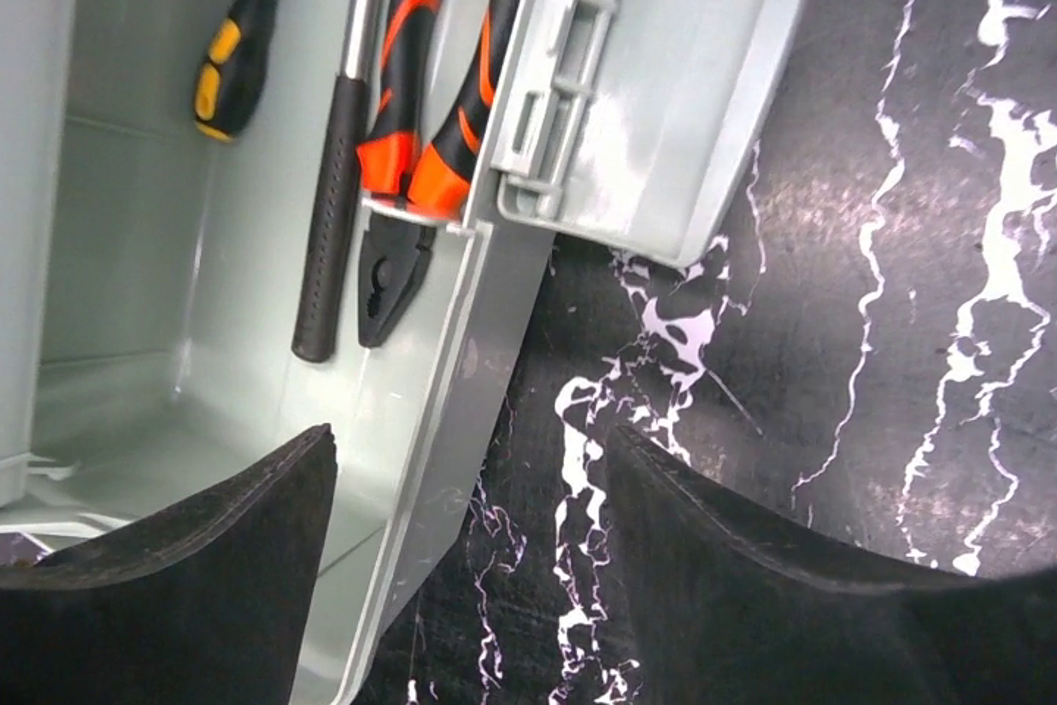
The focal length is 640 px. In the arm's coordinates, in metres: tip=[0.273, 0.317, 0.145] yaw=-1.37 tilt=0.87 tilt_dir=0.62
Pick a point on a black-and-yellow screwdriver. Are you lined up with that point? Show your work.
Black-and-yellow screwdriver: pixel (235, 59)
Going straight down, the gripper lands at: (601, 377)
Gap right in the picture ≈ -0.159 m
Gap up in the picture ≈ 0.140 m
Picture right, in the arm's axes = (cos(yaw), sin(yaw)) = (cos(-1.37), sin(-1.37)) = (0.199, -0.980)
Picture up, in the arm's axes = (-sin(yaw), cos(yaw)) = (0.980, 0.199)
Move = gap right · picture right + gap up · picture up = -0.159 · (0.199, -0.980) + 0.140 · (0.980, 0.199) = (0.106, 0.184) m
Target = tip + move = (0.273, 0.317) + (0.106, 0.184) = (0.379, 0.501) m
Distance to move = √(0.106² + 0.184²) = 0.212 m
Lined up (within 0.02 m)? 0.212 ≥ 0.02, so no
